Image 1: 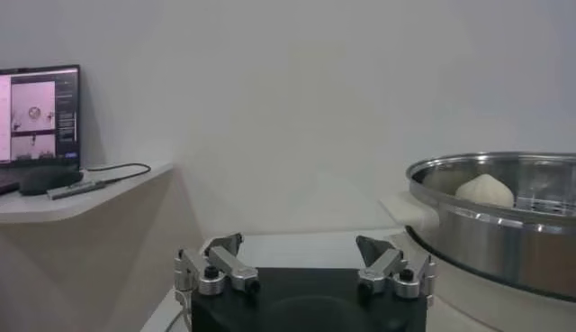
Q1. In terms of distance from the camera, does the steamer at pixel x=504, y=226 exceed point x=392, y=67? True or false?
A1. false

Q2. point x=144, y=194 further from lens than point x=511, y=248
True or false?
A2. true

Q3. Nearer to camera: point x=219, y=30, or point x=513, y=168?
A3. point x=513, y=168

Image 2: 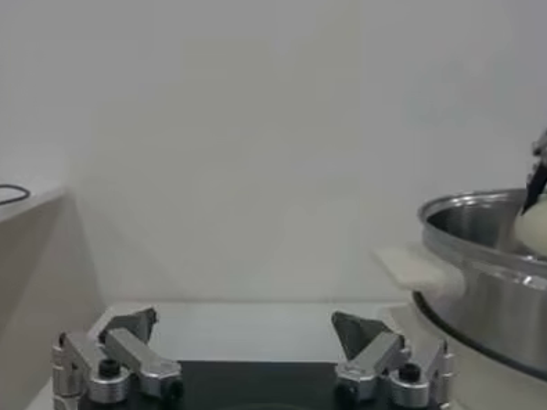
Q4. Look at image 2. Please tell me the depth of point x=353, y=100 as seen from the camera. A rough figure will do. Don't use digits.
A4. twenty-seven inches

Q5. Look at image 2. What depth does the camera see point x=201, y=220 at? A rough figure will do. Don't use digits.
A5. twenty-eight inches

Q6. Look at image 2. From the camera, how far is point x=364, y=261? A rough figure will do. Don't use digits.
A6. twenty-nine inches

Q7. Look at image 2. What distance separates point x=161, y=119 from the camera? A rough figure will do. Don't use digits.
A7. twenty-seven inches

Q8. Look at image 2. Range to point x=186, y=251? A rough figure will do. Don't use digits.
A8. twenty-nine inches

